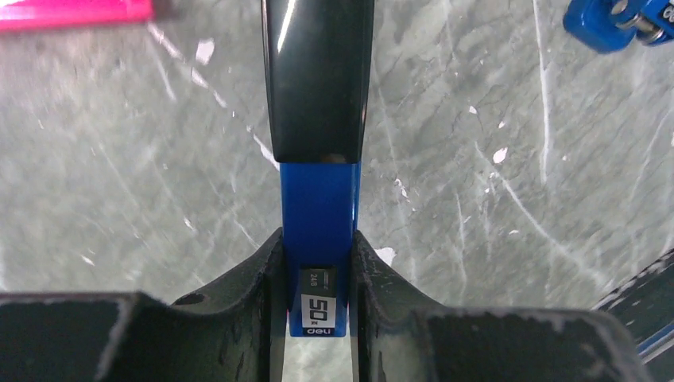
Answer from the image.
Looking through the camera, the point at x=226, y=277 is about 0.091 m away.
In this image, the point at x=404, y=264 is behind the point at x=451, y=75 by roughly 0.031 m.
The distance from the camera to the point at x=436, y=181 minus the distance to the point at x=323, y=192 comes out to 0.060 m.
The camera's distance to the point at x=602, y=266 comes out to 0.209 m.
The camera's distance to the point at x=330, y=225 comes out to 0.114 m.
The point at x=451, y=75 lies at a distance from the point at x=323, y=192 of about 0.087 m.
